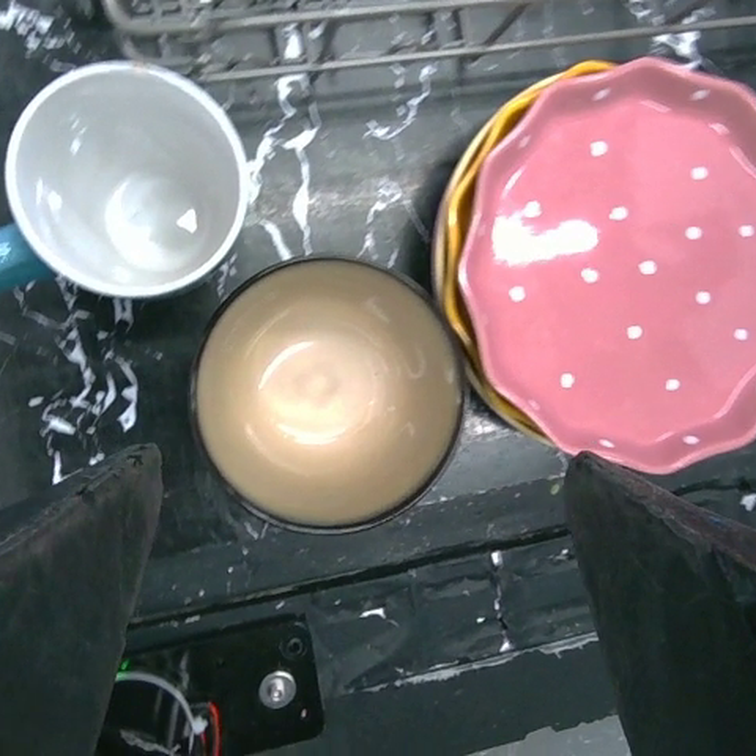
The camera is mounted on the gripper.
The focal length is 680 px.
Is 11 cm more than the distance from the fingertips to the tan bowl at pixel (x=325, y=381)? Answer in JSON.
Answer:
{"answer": false}
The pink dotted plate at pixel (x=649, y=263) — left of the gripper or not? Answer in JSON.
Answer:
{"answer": false}
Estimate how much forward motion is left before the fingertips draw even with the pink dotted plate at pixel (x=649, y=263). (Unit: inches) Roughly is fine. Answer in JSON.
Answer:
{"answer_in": 7}
